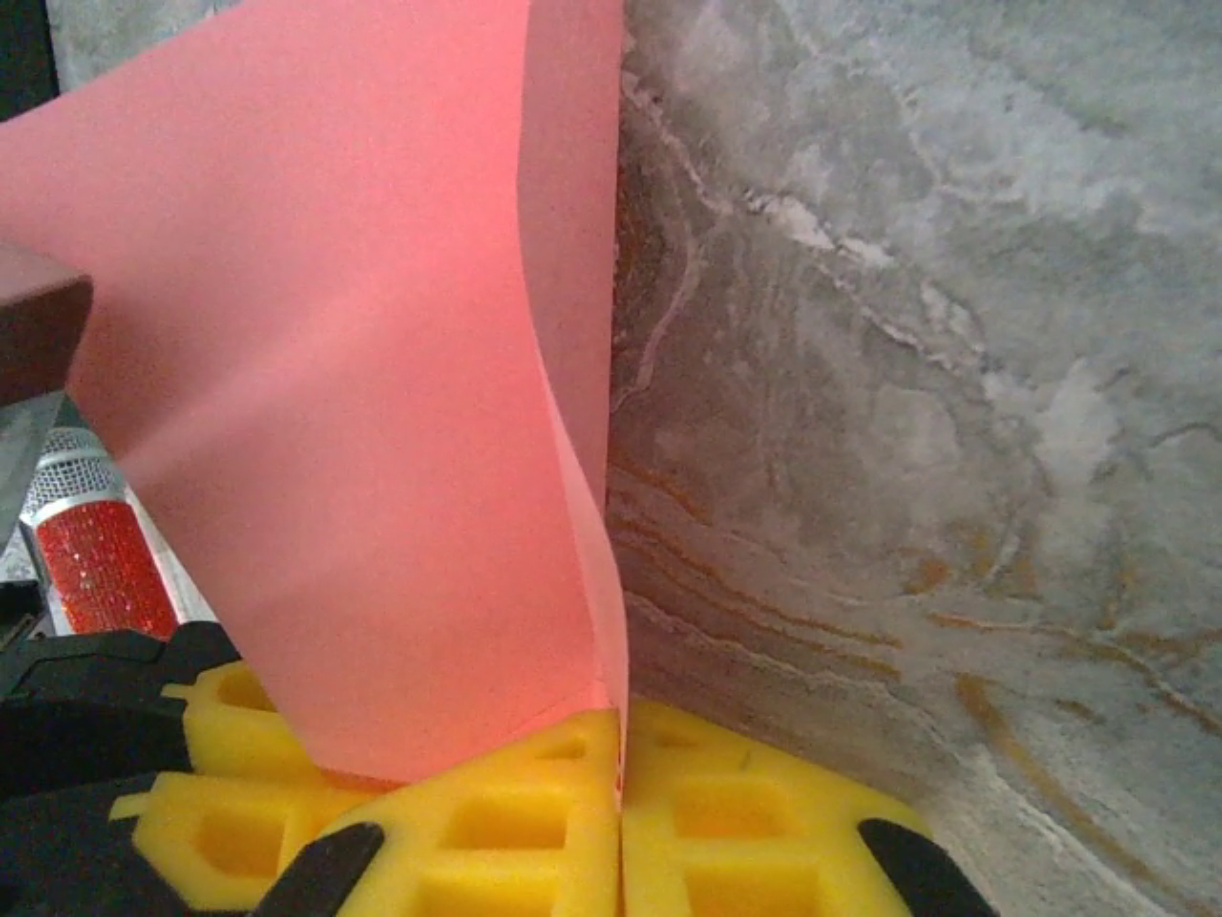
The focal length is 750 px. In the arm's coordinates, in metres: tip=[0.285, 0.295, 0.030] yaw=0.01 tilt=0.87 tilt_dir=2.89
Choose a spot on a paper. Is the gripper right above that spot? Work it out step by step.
Paper: at (344, 383)
Where the gripper would land: (695, 701)
Offset right in the image: about -0.033 m
Offset up in the image: about 0.044 m
Image right, in the arm's axes = (cos(yaw), sin(yaw)) = (cos(0.01), sin(0.01)) = (1.000, 0.010)
Image up, in the arm's axes = (-sin(yaw), cos(yaw)) = (-0.010, 1.000)
Move = offset right * image right + offset up * image up = -0.033 * (1.000, 0.010) + 0.044 * (-0.010, 1.000) = (-0.033, 0.044) m
Target = tip + move = (0.285, 0.295) + (-0.033, 0.044) = (0.252, 0.339) m
Length of the move = sqrt((-0.033)^2 + 0.044^2) = 0.055 m
Lined up (within 0.02 m)? 0.055 >= 0.02, so no
